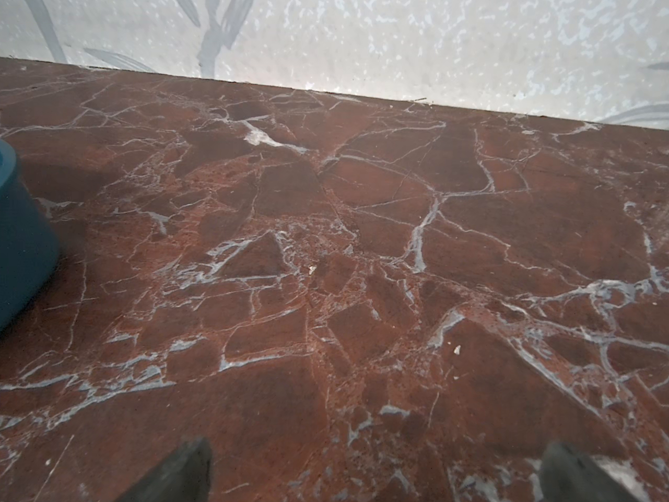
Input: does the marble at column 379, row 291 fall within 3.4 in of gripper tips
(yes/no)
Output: no
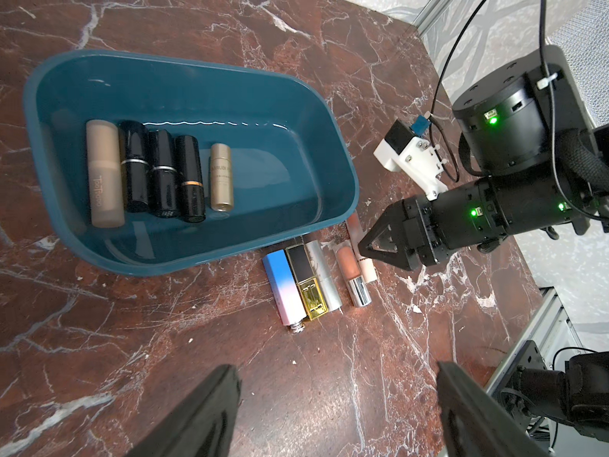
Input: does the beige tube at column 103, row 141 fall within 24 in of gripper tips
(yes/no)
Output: yes
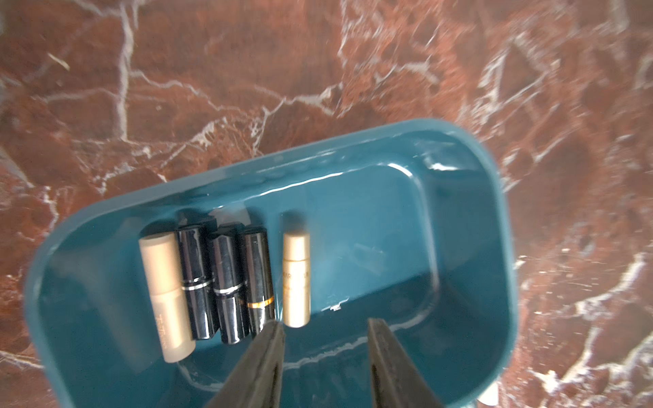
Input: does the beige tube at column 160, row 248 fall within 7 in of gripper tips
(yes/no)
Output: yes
